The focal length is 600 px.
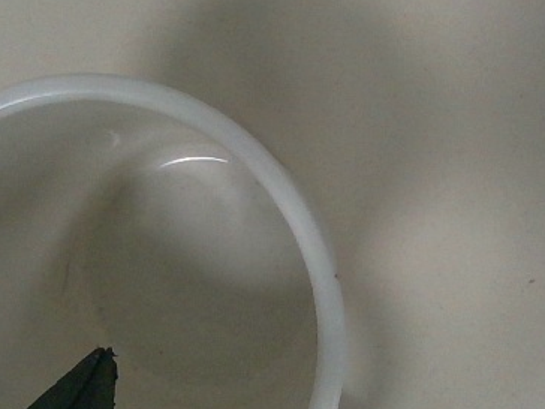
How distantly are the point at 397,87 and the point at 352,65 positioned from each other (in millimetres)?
16

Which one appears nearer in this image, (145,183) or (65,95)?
(65,95)

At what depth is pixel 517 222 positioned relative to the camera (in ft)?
0.603

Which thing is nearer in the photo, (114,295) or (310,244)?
(310,244)

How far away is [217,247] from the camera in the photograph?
0.191 metres

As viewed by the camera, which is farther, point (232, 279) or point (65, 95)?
point (232, 279)

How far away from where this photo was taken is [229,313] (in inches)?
7.48

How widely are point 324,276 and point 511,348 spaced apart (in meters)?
0.106

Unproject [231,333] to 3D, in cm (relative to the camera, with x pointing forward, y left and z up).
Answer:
(19.0, 1.3, -4.1)

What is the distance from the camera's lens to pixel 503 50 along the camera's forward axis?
0.603 ft

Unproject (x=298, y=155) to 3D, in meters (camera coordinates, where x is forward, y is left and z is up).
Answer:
(0.192, -0.008, 0.016)

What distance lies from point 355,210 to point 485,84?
0.184 feet

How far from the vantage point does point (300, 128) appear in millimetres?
192

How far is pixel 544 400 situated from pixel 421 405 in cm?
3.8

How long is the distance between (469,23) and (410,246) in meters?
0.072

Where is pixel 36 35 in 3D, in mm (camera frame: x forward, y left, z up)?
(204, 80, 57)

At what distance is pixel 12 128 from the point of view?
0.124 meters

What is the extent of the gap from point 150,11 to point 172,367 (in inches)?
4.59

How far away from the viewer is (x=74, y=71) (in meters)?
0.202

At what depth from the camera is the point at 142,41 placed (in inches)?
7.81

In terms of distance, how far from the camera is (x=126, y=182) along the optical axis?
0.645 ft
